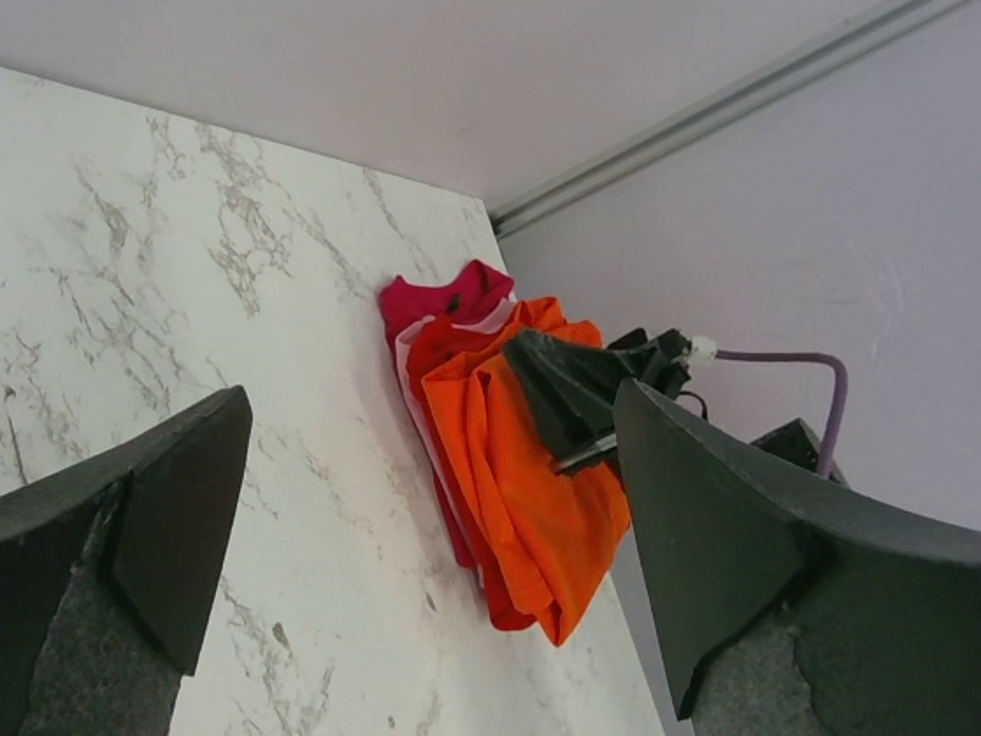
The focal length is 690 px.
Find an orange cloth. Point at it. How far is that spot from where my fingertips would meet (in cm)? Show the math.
Where the fingertips would meet: at (428, 402), depth ≈ 14.9 cm
Orange cloth: at (553, 529), depth ≈ 46.7 cm
Forward = object depth - fingertip depth = 46.7 - 14.9 = 31.8 cm
Right of the fingertips ≈ 8.1 cm
Down from the fingertips ≈ 12.6 cm
Straight-line distance = sqrt(forward^2 + right^2 + down^2) = sqrt(31.8^2 + 8.1^2 + 12.6^2) = 35.2 cm
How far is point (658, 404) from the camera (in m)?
0.127
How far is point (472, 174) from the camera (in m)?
0.684
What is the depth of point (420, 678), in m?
0.427
